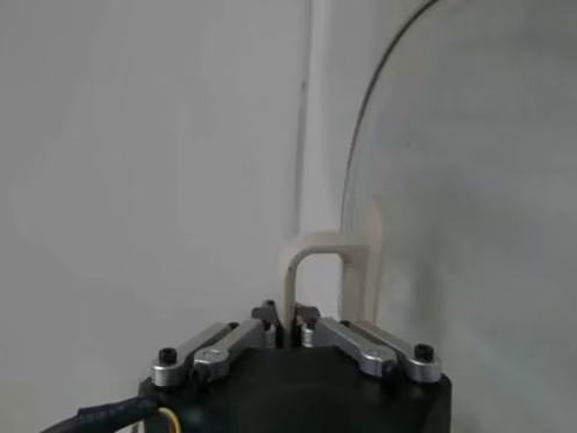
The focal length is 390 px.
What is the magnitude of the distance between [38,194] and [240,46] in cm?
30.4

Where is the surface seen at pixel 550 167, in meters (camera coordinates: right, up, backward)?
(0.097, 0.018, -0.149)

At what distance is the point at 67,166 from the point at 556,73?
47.5 cm

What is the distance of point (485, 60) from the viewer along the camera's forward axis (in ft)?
0.595

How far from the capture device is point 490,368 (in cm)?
17.9

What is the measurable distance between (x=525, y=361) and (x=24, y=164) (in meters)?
0.513

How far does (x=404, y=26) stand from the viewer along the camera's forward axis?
0.249 meters

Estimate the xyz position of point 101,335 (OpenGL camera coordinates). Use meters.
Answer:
(-0.257, -0.164, -0.512)

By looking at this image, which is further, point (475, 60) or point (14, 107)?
point (14, 107)

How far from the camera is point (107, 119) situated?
0.445 m

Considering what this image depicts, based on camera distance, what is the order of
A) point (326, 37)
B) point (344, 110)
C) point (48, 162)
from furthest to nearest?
point (48, 162) > point (326, 37) > point (344, 110)

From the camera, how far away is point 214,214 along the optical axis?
1.633 ft

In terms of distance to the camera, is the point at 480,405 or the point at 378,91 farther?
the point at 378,91

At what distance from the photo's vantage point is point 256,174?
1.622ft

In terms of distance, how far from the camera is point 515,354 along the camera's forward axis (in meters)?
0.165

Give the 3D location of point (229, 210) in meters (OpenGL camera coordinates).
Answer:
(-0.077, 0.008, -0.500)

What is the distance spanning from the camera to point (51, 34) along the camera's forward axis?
41.2 centimetres

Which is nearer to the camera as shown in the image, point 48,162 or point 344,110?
point 344,110

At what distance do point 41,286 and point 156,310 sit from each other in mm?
151

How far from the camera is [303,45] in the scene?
0.464 meters

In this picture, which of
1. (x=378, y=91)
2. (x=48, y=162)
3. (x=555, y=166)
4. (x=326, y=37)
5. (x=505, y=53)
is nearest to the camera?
(x=555, y=166)

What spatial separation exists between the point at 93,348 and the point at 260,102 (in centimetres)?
40.1

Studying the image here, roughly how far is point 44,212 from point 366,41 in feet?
1.364
